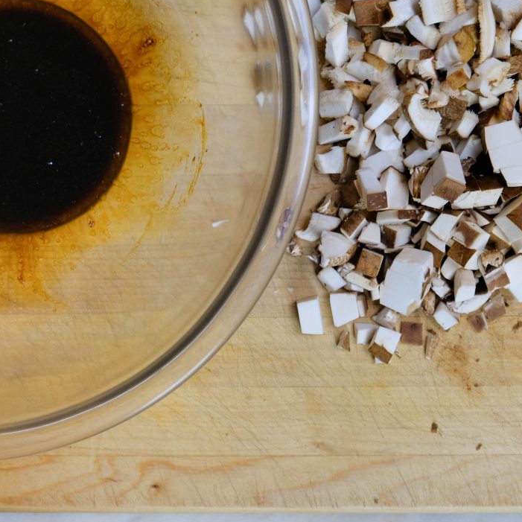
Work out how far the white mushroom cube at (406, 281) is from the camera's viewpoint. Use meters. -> 0.423 meters
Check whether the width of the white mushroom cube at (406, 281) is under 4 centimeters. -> yes
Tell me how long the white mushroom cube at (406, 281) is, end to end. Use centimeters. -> 2.6 centimeters
